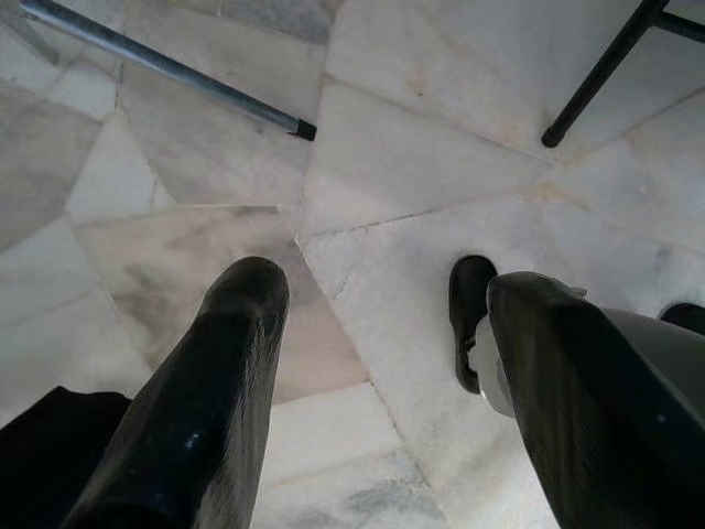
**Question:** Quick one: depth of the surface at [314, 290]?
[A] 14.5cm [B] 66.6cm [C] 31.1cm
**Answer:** B

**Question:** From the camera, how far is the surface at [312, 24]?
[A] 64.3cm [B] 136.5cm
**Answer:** A

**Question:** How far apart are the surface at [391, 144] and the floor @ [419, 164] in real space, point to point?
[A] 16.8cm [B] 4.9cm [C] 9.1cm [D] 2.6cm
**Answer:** B

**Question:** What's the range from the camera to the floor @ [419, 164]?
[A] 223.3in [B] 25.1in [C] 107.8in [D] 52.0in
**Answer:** B

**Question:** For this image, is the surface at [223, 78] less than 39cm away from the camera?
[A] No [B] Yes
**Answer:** A

